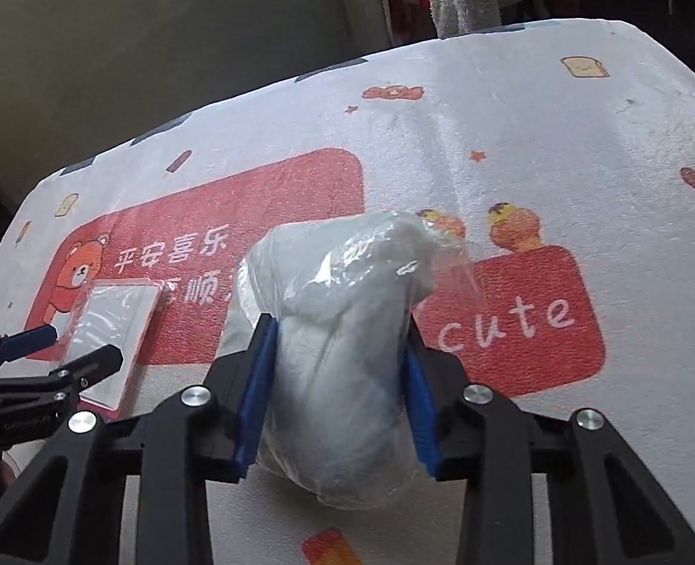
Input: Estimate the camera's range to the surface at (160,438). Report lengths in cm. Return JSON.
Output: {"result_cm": 6.4}
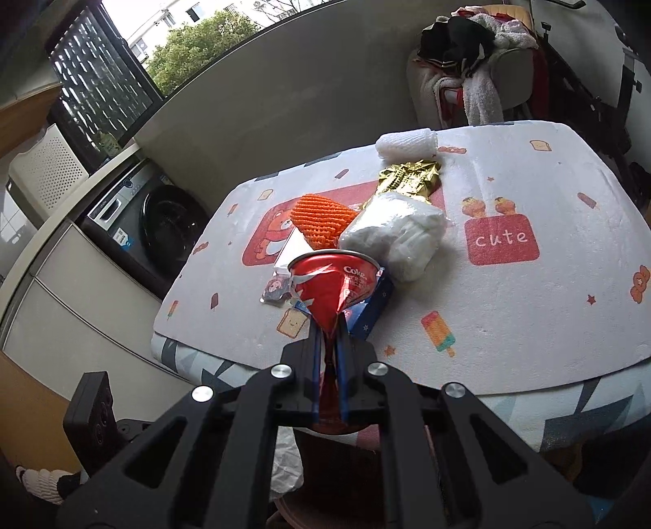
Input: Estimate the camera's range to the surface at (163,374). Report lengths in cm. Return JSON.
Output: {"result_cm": 68.0}
